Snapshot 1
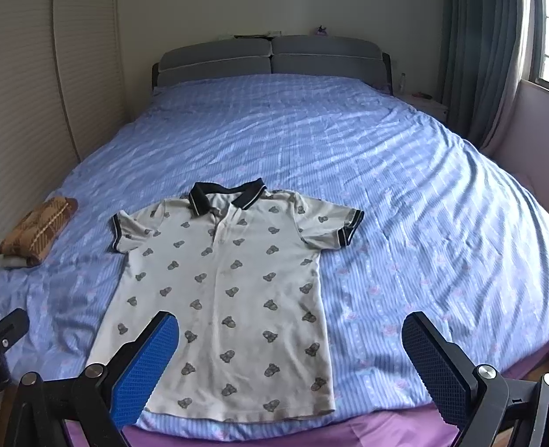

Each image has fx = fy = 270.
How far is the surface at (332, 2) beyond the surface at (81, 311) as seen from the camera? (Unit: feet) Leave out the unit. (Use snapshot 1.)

4.2

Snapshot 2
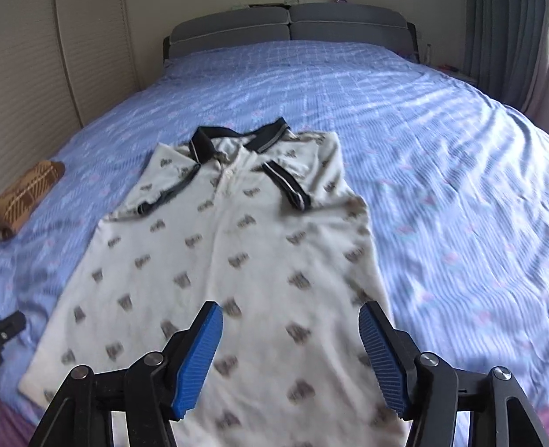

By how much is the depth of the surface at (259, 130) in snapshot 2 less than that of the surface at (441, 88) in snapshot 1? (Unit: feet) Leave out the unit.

4.8

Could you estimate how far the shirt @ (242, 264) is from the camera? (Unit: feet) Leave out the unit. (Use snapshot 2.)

0.9

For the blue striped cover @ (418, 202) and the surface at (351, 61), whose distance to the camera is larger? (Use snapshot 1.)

surface at (351, 61)

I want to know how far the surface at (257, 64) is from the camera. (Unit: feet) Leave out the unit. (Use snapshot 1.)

5.8

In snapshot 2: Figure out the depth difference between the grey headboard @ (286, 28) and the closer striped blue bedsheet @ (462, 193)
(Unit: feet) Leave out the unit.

4.1

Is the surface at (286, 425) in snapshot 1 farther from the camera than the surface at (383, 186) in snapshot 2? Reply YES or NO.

NO

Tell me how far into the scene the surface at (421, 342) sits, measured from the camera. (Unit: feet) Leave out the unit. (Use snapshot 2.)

0.6

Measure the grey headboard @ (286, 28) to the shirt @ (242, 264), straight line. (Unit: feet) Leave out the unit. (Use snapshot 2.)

6.3

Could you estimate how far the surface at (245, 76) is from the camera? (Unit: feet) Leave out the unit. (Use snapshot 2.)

3.1

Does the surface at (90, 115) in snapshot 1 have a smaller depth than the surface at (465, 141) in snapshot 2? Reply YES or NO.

NO

